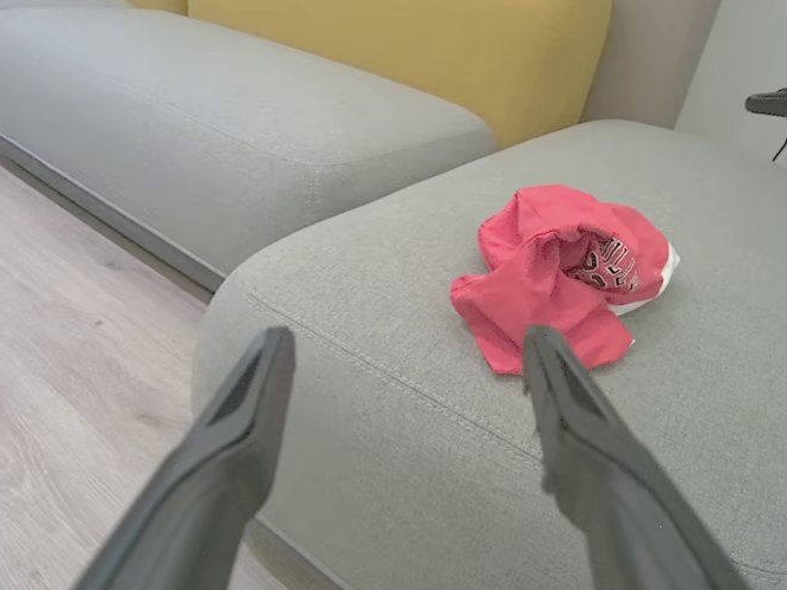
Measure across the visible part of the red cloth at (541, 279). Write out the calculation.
Real size ≈ 12.1 cm
Edge pixels: (481, 250), (617, 316)
Size in the image = √((617 - 481)² + (316 - 250)²) = 151 px
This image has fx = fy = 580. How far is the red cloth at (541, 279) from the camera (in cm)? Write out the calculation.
Depth = focal length × real size / size in the image = 580 × 12.1 / 151 = 46.5 cm
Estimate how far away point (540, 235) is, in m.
0.415
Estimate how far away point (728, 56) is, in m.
1.356
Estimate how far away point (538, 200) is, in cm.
48.0
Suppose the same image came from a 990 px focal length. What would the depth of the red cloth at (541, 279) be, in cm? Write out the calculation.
Depth = focal length × real size / size in the image = 990 × 12.1 / 151 = 79.3 cm
